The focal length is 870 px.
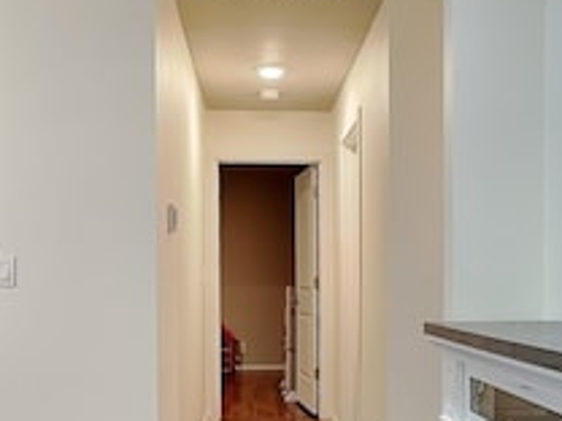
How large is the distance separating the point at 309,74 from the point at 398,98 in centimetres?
153

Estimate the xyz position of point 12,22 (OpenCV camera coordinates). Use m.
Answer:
(-0.95, -0.65, 3.21)

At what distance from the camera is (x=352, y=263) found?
5.05 meters

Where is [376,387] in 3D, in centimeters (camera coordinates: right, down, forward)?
(48, 88, 419)

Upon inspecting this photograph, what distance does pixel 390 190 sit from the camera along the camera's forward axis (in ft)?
12.7

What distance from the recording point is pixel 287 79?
5508 mm

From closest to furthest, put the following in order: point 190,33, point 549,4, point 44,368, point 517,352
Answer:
point 517,352 < point 549,4 < point 44,368 < point 190,33

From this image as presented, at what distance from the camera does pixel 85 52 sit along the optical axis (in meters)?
3.22

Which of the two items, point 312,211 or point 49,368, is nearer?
point 49,368

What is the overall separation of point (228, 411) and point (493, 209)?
4.81 m

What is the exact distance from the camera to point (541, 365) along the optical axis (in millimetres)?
1503

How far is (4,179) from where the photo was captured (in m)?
3.18

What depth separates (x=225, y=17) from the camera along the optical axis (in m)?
4.26

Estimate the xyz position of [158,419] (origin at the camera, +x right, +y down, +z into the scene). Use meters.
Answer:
(-0.46, 0.78, 3.17)

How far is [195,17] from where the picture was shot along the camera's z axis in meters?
4.28

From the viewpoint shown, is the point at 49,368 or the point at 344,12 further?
the point at 344,12

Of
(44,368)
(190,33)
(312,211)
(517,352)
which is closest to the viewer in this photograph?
(517,352)

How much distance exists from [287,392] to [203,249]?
2.18m

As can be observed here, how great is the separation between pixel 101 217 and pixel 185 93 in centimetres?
146

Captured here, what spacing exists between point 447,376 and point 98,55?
173 centimetres

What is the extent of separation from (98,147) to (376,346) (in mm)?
1809

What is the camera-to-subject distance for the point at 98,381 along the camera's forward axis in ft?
10.3
